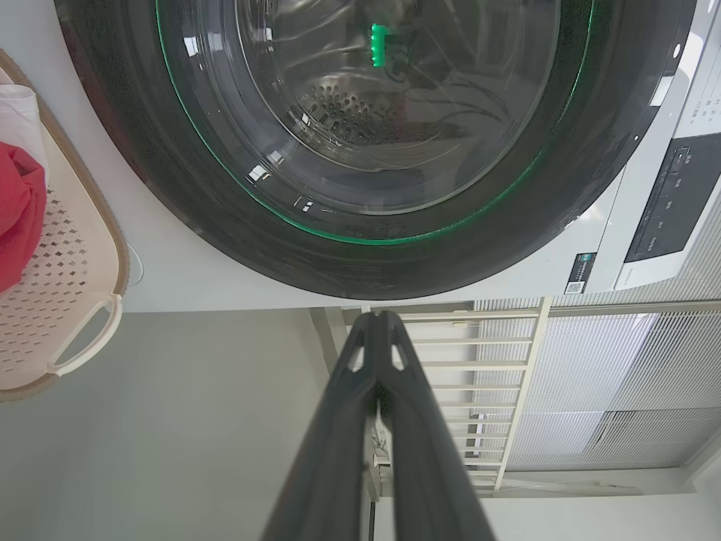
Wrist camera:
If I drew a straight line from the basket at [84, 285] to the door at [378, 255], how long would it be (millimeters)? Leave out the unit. 367
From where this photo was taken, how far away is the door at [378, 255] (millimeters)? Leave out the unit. 429
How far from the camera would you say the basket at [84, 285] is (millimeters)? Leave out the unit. 460
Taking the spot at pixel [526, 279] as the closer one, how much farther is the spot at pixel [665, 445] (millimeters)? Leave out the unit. 1688
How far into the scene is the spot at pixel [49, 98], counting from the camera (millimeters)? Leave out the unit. 388
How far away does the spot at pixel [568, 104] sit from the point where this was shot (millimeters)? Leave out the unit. 330
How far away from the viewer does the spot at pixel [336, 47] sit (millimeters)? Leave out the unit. 379
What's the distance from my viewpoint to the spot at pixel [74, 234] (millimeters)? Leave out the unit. 460
